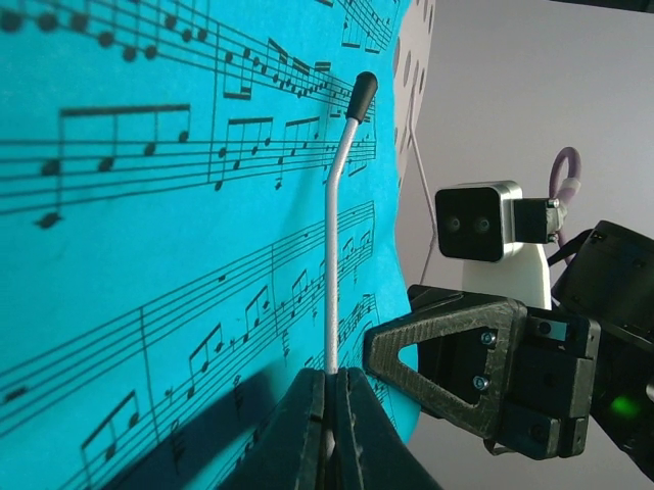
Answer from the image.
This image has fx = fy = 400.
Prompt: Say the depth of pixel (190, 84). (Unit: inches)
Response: Approx. 2.5in.

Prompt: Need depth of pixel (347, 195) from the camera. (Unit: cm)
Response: Approx. 14.0cm.

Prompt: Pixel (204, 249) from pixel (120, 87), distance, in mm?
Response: Approx. 30mm.

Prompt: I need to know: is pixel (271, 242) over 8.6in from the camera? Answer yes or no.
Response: No.

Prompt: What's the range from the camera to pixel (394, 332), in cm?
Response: Approx. 16.4cm.

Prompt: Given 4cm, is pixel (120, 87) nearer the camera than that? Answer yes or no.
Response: No.

